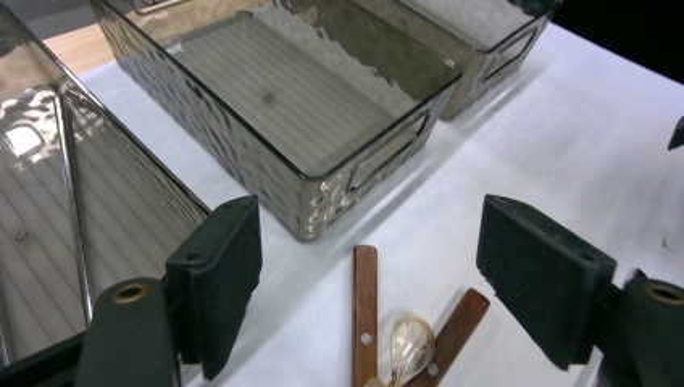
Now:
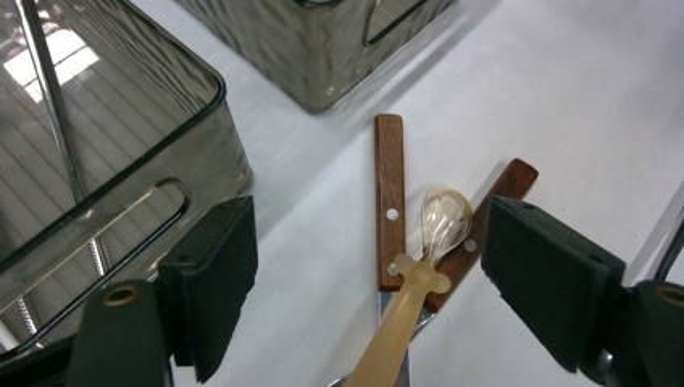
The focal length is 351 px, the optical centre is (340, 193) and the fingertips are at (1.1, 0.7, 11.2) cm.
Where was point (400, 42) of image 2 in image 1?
[377, 183]
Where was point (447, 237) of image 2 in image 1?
[412, 362]
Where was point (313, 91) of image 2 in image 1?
[304, 227]
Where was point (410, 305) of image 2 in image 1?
out of view
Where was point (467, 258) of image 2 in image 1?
[429, 381]
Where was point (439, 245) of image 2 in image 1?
[405, 370]
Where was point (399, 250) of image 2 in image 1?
[371, 374]
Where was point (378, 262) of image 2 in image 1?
[352, 383]
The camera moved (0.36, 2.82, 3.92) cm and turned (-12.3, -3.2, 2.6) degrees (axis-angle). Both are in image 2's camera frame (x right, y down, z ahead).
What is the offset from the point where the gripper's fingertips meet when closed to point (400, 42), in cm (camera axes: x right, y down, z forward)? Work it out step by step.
In image 1: (377, 183)
Lens distortion: small
Without the rotation = (377, 183) rotated by (12.3, 3.2, -2.6) degrees = (396, 103)
Disparity in y = 103 − 42 = 61 px
Pixels from centre = 103 − 193 = -90 px
Depth = (focal length × move down − pixels from centre × move ahead) / disparity = (351 × 2.82 − (-90) × 3.92) / 61 = (989.82 − (-352.8)) / 61 = 1342.62 / 61 = 22.0 cm
Right of the camera = (x − centre x) × depth / focal length = (400 − 340) × 22.0 / 351 = 3.8 cm
Down from the camera = (y − centre y) × depth / focal length = (42 − 193) × 22.0 / 351 = -9.5 cm
Offset = (right, down, depth) − fingertips = (3.8, -9.5, 22.0) − (1.1, 0.7, 11.2) = (2.7, -10.2, 10.8) cm
Between the fingers? no
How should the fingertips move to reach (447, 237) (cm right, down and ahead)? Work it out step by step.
In image 1: (412, 362)
Lens distortion: small
Without the rotation = (412, 362) rotated by (12.3, 3.2, -2.6) degrees = (432, 275)
Disparity in y = 275 − 237 = 38 px
Pixels from centre = 275 − 193 = 82 px
Depth = (focal length × move down − pixels from centre × move ahead) / disparity = (351 × 2.82 − 82 × 3.92) / 38 = (989.82 − 321.44) / 38 = 668.38 / 38 = 17.6 cm
Right of the camera = (x − centre x) × depth / focal length = (447 − 340) × 17.6 / 351 = 5.4 cm
Down from the camera = (y − centre y) × depth / focal length = (237 − 193) × 17.6 / 351 = 2.2 cm
Offset = (right, down, depth) − fingertips = (5.4, 2.2, 17.6) − (1.1, 0.7, 11.2) = (4.3, 1.5, 6.4) cm
Between the fingers? no
